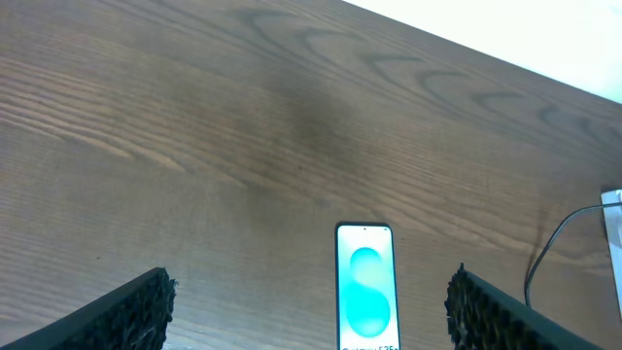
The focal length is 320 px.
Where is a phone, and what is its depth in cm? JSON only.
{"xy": [367, 325], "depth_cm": 36.7}
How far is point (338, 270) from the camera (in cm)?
37.9
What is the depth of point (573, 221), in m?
0.498
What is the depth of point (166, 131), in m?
0.383
